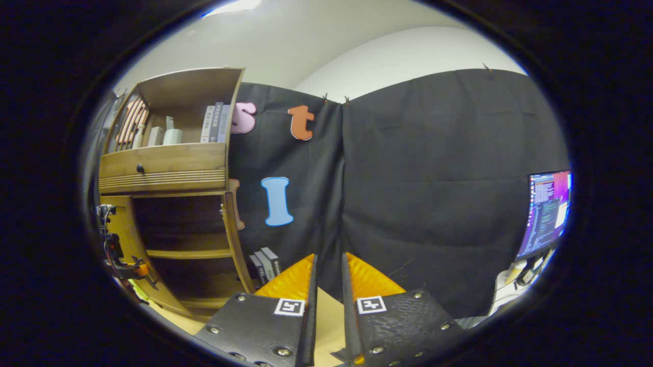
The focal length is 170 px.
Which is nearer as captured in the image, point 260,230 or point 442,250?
point 442,250

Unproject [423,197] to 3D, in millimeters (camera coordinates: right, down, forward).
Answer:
(446, 53, 667)

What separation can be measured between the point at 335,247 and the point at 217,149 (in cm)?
95.8

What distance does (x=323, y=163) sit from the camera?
1.045m

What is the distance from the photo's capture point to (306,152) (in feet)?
3.385

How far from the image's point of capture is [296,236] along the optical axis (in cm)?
90.1

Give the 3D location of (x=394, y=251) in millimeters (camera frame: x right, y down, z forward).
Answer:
(346, 372, 738)

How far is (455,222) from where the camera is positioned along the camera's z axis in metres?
0.531

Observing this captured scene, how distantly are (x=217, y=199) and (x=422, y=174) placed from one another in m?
1.012

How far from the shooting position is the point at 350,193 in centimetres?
101.8

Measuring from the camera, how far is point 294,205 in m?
0.931

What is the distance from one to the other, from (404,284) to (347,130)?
1.164 m

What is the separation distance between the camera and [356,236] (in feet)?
3.104

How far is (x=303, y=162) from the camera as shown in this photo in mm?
1004

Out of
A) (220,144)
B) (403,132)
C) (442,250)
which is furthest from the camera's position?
(403,132)

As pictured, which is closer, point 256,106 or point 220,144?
point 220,144

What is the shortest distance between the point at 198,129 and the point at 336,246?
3.876ft

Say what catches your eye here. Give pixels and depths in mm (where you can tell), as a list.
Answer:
- black cloth wall (438, 193): 612 mm
- cabinet (168, 168)
